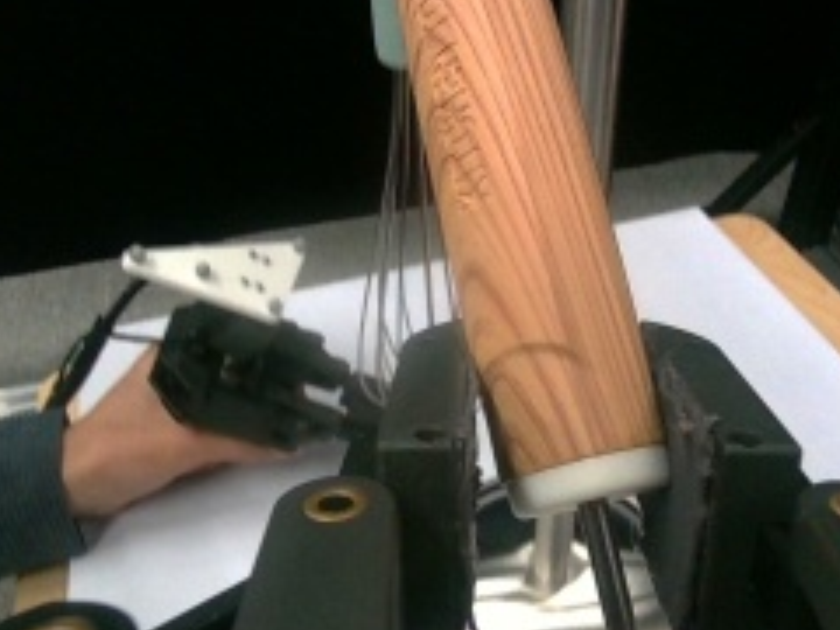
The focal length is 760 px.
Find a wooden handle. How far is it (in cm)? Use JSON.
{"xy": [523, 204], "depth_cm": 9.9}
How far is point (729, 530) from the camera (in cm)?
7.8
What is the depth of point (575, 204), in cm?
10.1
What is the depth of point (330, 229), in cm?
160.3
